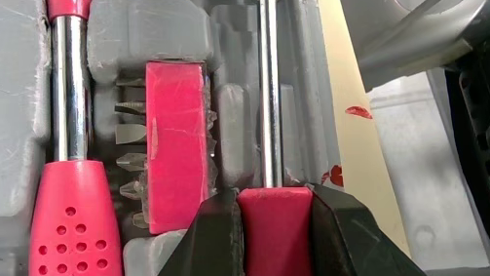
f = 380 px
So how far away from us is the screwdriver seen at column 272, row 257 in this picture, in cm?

8.7 cm.

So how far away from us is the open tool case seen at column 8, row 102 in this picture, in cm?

9.7 cm.

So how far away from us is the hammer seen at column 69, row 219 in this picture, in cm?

9.0 cm.

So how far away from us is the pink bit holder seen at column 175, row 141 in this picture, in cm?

9.9 cm.

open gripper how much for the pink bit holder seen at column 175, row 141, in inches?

0.6 in.

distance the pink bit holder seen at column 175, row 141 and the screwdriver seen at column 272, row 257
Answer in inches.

1.5 in.

